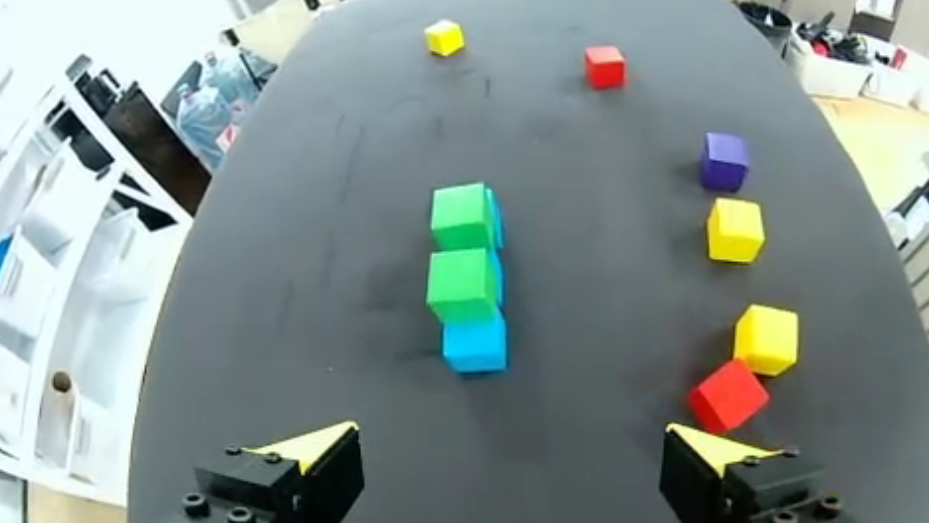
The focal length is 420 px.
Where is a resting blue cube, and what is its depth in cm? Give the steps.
Location: (476, 347)
Opposite edges: (442, 342), (506, 342)
Size in the image = 506 - 442 = 64 px
Actual size: about 3.5 cm
Distance = focal length * actual size / size in the image = 420 * 3.5 / 64 = 23.0 cm
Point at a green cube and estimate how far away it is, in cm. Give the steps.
Location: (462, 288)
Opposite edges: (462, 250), (462, 321)
Size in the image = 321 - 250 = 71 px
Actual size: about 3.7 cm
Distance = focal length * actual size / size in the image = 420 * 3.7 / 71 = 21.9 cm
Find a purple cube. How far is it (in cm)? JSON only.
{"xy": [722, 169], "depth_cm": 26.5}
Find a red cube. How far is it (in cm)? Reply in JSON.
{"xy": [731, 393], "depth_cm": 18.7}
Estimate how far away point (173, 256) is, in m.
1.257
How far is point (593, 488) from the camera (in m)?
0.203
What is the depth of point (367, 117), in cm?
39.4
